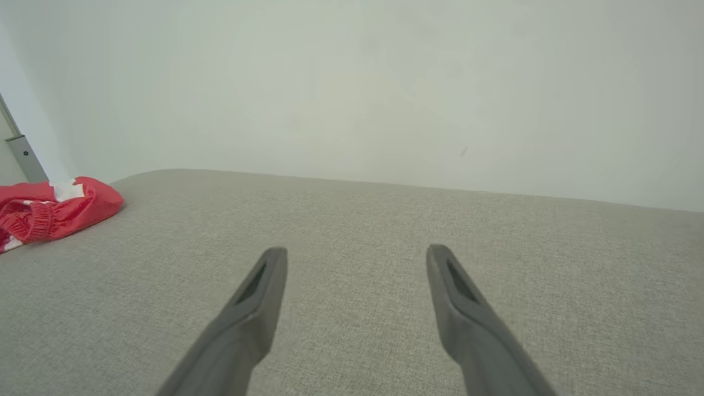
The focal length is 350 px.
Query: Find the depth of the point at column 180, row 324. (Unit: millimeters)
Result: 246 mm
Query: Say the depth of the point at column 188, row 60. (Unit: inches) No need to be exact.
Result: 29 in
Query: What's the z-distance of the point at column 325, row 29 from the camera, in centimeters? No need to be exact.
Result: 59 cm
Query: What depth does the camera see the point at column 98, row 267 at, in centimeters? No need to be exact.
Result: 33 cm
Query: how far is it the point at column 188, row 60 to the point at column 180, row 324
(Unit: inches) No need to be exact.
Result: 25 in
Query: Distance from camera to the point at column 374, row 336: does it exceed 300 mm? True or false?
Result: false
